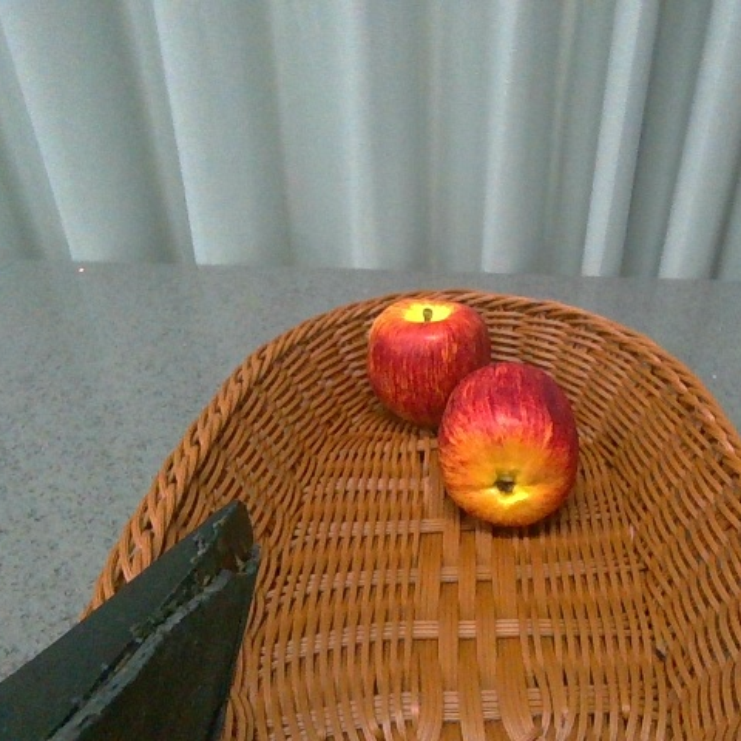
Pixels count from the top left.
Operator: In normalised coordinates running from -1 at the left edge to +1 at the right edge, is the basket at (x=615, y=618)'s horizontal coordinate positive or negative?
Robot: Positive.
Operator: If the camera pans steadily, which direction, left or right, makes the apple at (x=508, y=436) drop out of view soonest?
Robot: Left.
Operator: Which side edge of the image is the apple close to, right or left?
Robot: Right.
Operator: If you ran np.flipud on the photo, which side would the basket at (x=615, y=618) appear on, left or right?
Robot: Right.
